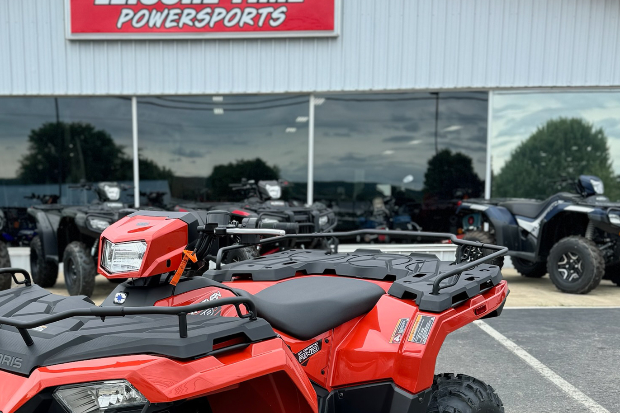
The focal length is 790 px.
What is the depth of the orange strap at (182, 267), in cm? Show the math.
Edges: (191, 250), (175, 286)
Real span: about 13.3 cm
Span in pixels = sqrt((191 - 175)^2 + (286 - 250)^2) = 39 px
Distance = focal length * real span / span in pixels = 790 * 13.3 / 39 = 269.4 cm
